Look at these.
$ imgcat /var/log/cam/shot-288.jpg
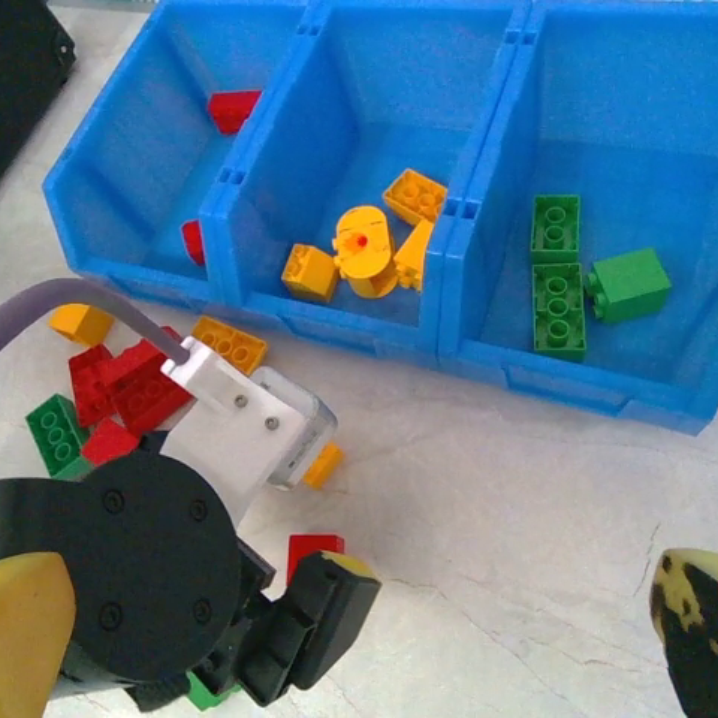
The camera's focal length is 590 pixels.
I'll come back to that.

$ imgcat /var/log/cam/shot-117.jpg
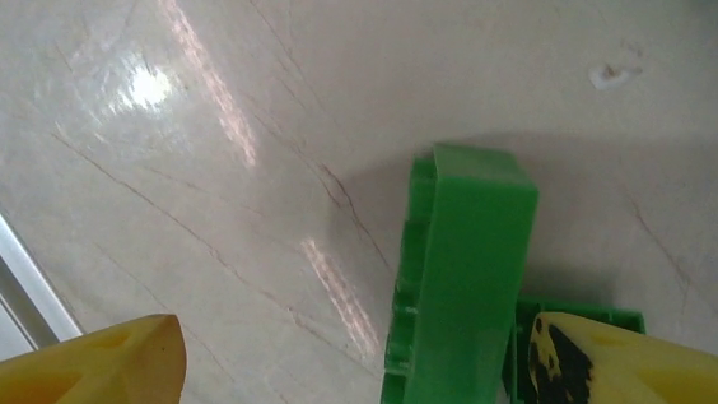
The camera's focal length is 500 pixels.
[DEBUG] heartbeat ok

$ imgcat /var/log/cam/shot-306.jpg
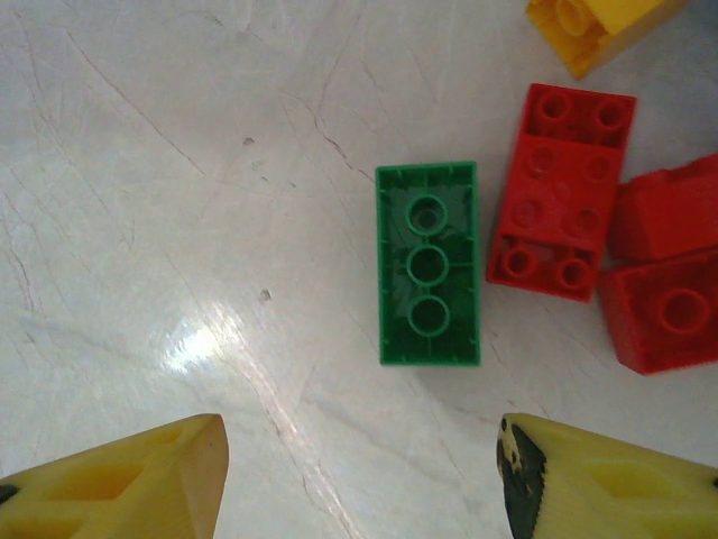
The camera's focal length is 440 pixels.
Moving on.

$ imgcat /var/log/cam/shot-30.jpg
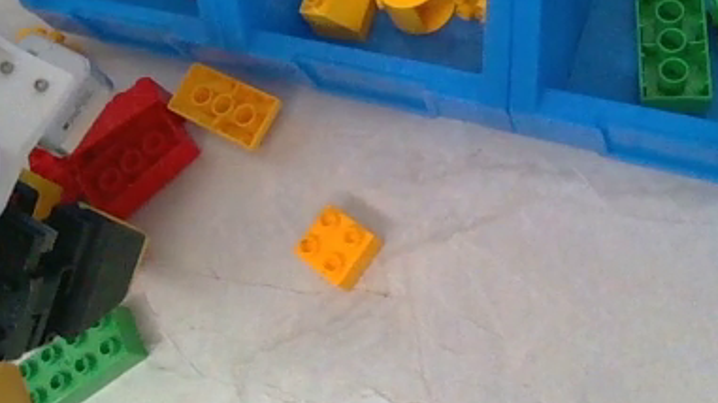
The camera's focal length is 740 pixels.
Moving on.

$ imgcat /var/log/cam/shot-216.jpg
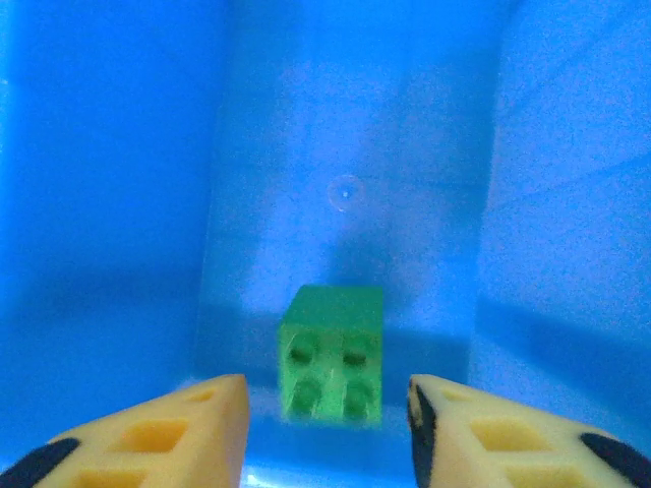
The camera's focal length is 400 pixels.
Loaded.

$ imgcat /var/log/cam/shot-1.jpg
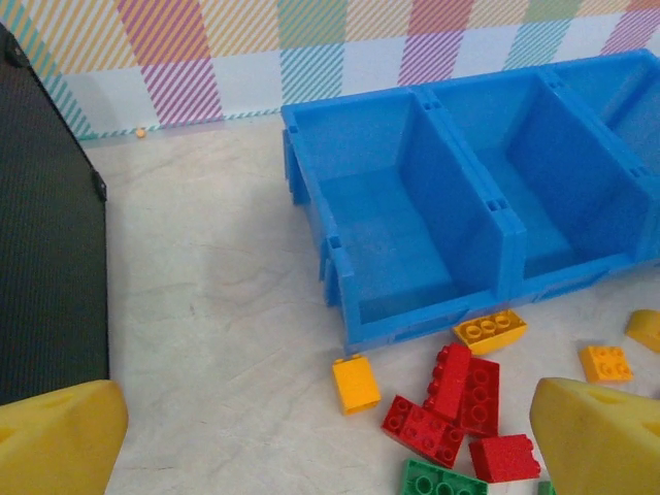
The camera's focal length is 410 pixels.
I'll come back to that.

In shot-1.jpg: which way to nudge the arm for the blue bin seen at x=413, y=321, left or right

Right

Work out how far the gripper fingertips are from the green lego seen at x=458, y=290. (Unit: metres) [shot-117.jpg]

0.023 meters

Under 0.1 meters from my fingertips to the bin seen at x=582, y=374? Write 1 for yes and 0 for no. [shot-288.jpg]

0

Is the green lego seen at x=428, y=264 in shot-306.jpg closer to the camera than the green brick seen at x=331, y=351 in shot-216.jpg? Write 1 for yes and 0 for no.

0

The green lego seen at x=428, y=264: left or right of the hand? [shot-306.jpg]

Right

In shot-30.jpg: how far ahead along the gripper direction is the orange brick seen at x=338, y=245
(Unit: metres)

0.236 meters

